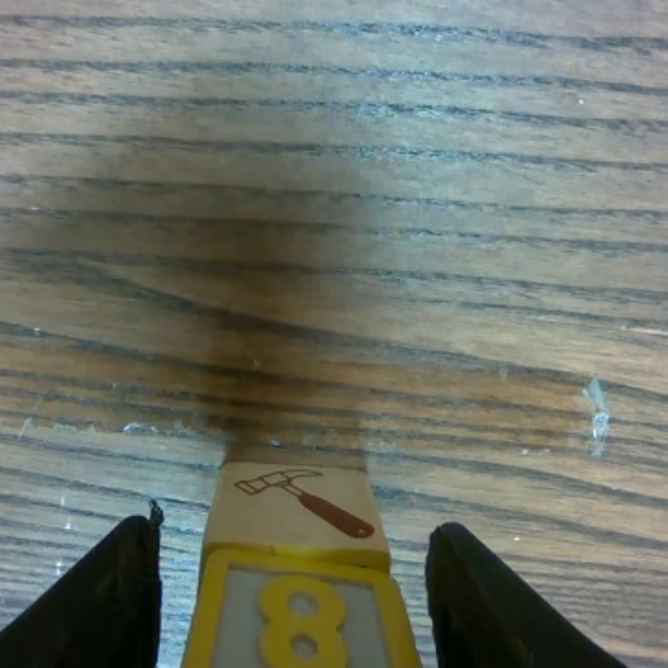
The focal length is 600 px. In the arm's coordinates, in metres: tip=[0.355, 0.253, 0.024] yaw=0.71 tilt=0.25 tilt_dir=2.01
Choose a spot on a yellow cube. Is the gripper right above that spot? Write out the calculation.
Yellow cube: at (292, 613)
Where the gripper would land: (308, 552)
Error right in the image ≈ -0.004 m
Error up in the image ≈ 0.003 m
Image right, in the arm's axes = (cos(yaw), sin(yaw)) = (cos(0.71), sin(0.71)) = (0.758, 0.652)
Image up, in the arm's axes = (-sin(yaw), cos(yaw)) = (-0.652, 0.758)
Move = error right · image right + error up · image up = -0.004 · (0.758, 0.652) + 0.003 · (-0.652, 0.758) = (-0.005, 0.000) m
New position = tip + move = (0.355, 0.253) + (-0.005, 0.000) = (0.350, 0.253) m
Length of the move = √((-0.005)² + 0.000²) = 0.005 m
Lined up (within 0.02 m)? 0.005 < 0.02, so yes
